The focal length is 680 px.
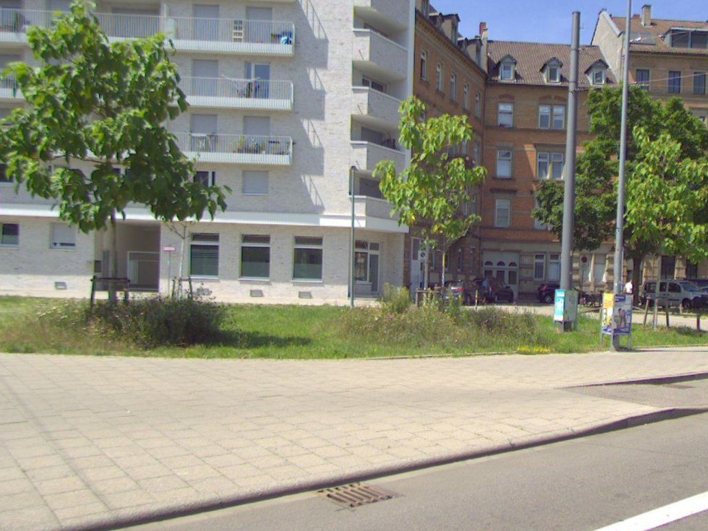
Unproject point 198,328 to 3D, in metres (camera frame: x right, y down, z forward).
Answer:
(-2.92, 1.17, 13.26)

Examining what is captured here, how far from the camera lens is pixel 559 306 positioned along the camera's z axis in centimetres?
1954

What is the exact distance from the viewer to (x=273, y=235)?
3696 centimetres

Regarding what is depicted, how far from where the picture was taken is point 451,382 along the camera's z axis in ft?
30.9

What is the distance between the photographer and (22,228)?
38045 mm

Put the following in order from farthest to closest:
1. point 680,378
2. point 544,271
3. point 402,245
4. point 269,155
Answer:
point 544,271, point 402,245, point 269,155, point 680,378

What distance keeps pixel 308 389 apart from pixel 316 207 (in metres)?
28.2

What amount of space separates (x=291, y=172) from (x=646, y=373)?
27.3 m

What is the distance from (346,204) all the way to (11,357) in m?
26.9

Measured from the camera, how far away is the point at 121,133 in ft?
41.0

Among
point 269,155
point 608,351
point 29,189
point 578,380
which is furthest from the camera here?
point 269,155

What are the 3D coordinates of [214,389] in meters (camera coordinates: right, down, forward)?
(-1.64, 1.42, 8.21)

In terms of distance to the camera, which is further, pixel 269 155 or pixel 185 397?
pixel 269 155

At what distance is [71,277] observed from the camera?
37.8 m

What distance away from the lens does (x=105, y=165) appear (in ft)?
42.1

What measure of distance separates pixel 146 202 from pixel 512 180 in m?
40.6

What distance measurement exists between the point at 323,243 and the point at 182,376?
27.8m

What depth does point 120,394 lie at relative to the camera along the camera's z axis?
7.79 metres

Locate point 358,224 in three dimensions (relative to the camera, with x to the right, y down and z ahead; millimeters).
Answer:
(336, -2066, 36041)

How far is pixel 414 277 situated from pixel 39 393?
34.1 metres

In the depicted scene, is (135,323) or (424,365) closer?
(424,365)

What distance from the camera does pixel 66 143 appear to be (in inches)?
466

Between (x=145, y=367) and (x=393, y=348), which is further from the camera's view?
(x=393, y=348)
